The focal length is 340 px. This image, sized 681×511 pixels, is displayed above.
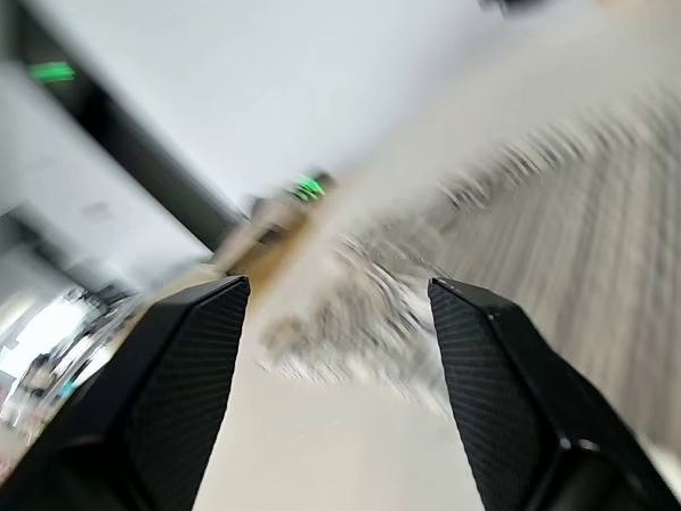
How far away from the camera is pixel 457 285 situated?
0.301 feet

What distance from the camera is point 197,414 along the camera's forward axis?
6.9cm

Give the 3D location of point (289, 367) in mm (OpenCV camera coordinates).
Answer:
(-54, 118, 359)

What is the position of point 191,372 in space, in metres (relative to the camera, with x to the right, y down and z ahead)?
(-0.029, 0.023, 0.068)

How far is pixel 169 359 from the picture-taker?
0.061m

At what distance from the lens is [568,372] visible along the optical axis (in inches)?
2.21

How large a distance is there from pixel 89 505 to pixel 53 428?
0.012 meters

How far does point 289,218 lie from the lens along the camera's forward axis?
2.806ft

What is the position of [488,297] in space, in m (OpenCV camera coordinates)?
(0.035, 0.010, 0.079)

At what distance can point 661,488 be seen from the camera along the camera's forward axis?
0.040m

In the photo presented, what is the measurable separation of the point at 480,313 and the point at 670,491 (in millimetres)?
36

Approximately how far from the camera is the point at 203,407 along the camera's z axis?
0.072 metres

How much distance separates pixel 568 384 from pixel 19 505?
7.7cm

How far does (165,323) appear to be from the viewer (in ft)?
0.219

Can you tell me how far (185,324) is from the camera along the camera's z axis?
6.7cm
